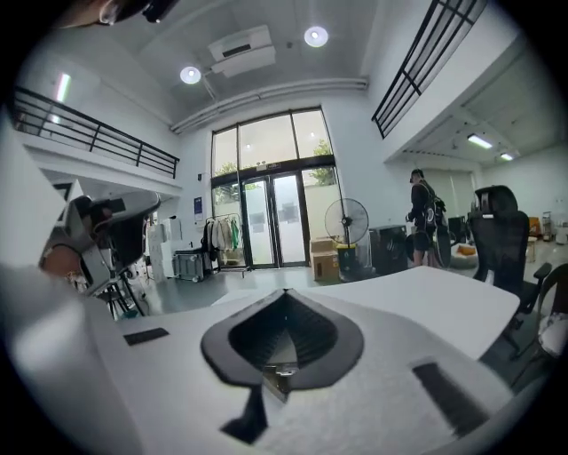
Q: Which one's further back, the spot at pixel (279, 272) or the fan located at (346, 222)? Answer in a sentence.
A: Of the spot at pixel (279, 272) and the fan located at (346, 222), the one with the larger depth is the spot at pixel (279, 272).
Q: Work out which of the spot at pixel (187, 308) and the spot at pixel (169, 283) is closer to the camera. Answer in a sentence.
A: Between the spot at pixel (187, 308) and the spot at pixel (169, 283), the one more in the foreground is the spot at pixel (187, 308).
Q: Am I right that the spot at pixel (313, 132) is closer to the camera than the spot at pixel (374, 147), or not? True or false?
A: false
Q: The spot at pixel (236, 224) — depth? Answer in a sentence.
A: The distance between the camera and the spot at pixel (236, 224) comes out to 10.7 feet.
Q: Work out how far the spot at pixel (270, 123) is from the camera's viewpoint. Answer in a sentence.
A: From the lens, the spot at pixel (270, 123) is about 11.6 feet away.
